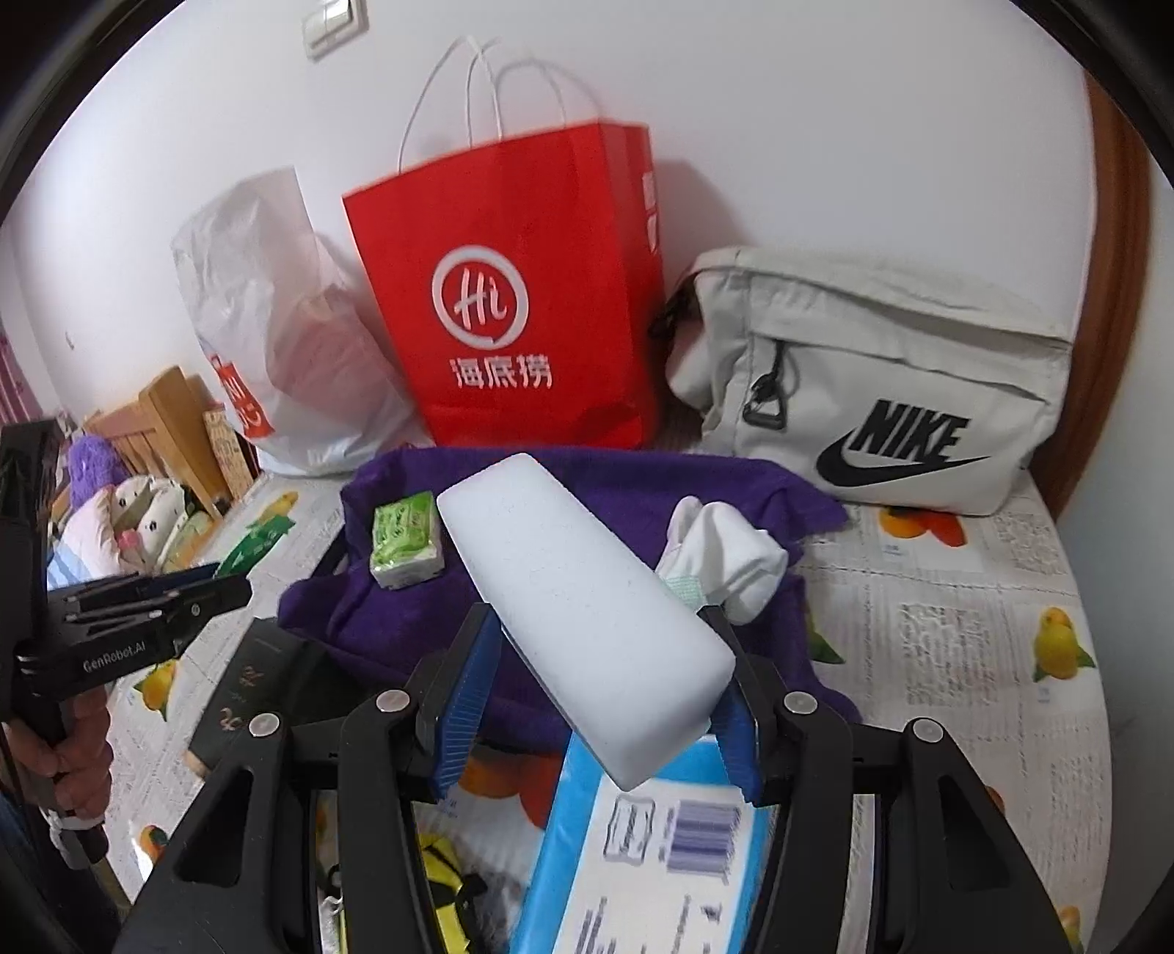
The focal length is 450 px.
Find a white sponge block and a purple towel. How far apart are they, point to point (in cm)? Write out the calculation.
White sponge block: at (633, 671), depth ≈ 8.5 cm
Purple towel: at (376, 630), depth ≈ 28.8 cm
Difference across the image ≈ 17.6 cm
Depth difference = 28.8 - 8.5 = 20.3 cm
Total distance = sqrt(difference across the image^2 + depth difference^2) = sqrt(17.6^2 + 20.3^2) = 26.9 cm
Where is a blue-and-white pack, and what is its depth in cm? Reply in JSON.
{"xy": [658, 866], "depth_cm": 12.8}
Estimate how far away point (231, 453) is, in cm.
69.4
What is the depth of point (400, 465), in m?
0.39
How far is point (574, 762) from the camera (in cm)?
16.5
